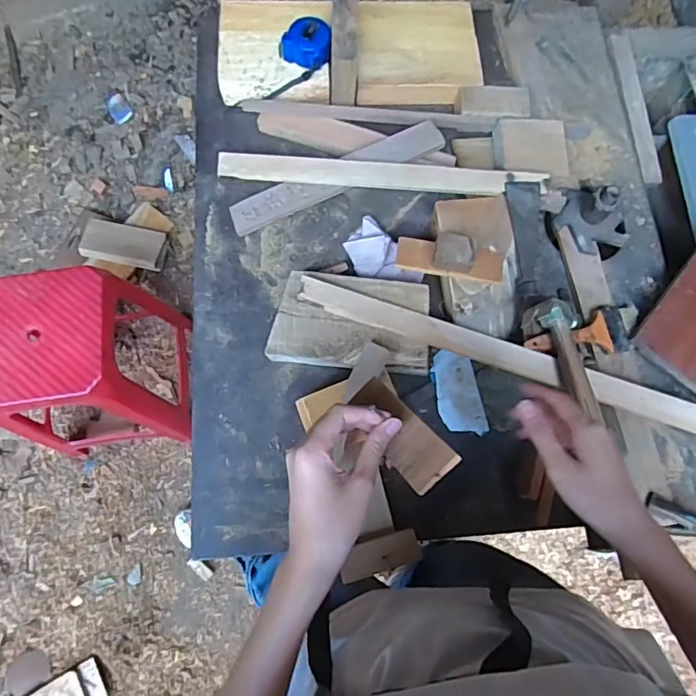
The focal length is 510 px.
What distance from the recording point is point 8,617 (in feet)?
4.064

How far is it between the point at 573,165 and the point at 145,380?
114.9 cm

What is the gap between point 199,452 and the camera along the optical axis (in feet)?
2.021

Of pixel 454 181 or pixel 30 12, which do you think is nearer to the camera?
pixel 454 181

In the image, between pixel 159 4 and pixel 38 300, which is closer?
pixel 38 300

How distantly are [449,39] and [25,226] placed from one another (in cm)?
140.8

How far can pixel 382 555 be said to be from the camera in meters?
0.559

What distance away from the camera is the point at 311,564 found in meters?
0.360

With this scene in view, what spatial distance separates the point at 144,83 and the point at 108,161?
30.9 cm

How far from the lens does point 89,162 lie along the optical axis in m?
1.624

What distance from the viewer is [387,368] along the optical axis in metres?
0.620

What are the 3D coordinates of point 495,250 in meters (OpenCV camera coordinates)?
(0.192, -0.127, 0.665)

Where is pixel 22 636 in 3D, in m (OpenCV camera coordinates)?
(-0.783, 0.693, 1.226)

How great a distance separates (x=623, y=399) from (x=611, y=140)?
0.414 m

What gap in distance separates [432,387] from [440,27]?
0.549m

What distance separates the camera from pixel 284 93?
2.434 ft

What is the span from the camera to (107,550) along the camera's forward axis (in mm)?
1284

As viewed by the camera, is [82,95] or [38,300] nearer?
[38,300]

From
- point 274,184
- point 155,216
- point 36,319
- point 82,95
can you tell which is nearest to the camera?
point 274,184

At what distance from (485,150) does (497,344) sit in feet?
1.022

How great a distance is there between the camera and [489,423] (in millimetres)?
639

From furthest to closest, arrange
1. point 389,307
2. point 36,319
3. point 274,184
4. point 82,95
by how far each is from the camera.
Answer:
1. point 82,95
2. point 36,319
3. point 274,184
4. point 389,307

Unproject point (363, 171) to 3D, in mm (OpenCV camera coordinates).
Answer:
(21, -238, 686)
